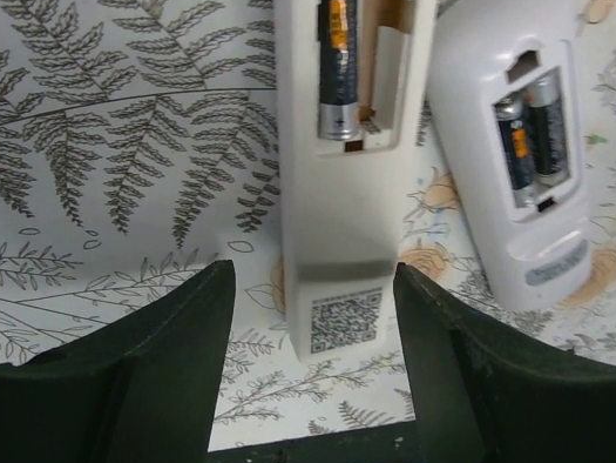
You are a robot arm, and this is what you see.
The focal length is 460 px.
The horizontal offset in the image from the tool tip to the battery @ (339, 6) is 0.6 centimeters right.
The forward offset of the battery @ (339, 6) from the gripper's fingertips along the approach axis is 1.8 centimeters.
